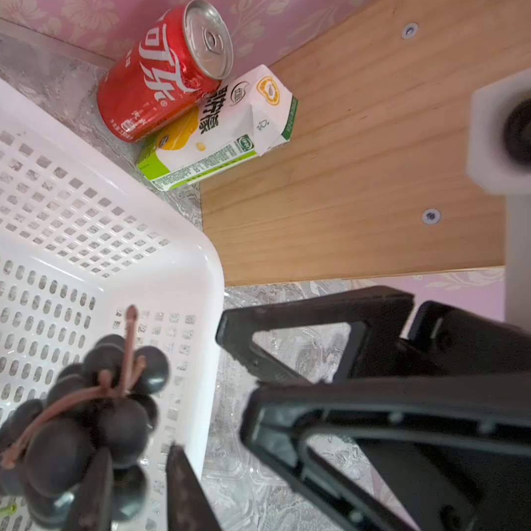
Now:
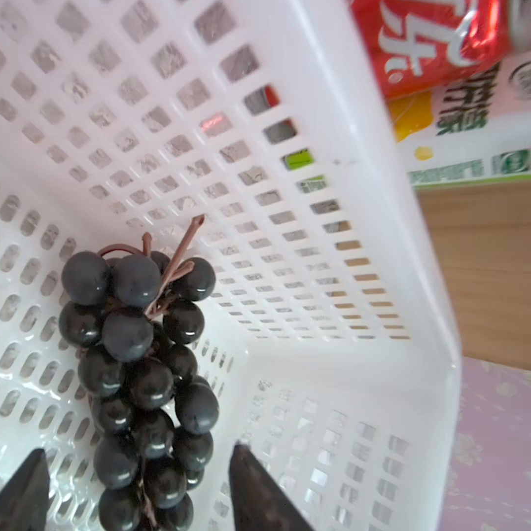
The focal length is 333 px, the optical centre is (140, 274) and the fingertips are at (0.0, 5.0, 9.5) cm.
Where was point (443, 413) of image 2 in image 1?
[214, 295]
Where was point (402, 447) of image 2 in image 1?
[192, 320]
